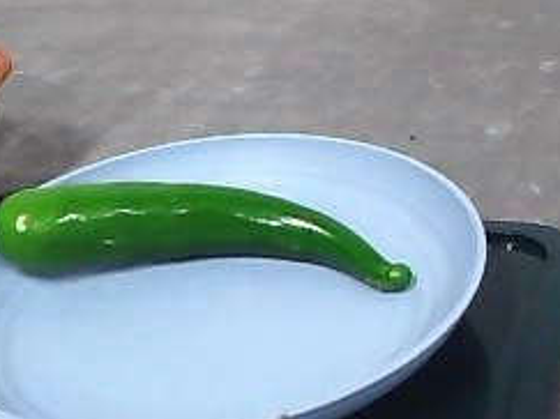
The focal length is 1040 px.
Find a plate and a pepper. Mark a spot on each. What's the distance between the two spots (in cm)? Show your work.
Plate: at (148, 362), depth ≈ 35.9 cm
Pepper: at (56, 226), depth ≈ 39.2 cm
Difference across the image ≈ 6.2 cm
Depth difference = 39.2 - 35.9 = 3.3 cm
Straight-line distance = √(difference across the image² + depth difference²) = √(6.2² + 3.3²) = 7.0 cm
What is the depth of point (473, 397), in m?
0.327
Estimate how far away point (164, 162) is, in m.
0.440
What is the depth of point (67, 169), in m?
0.516
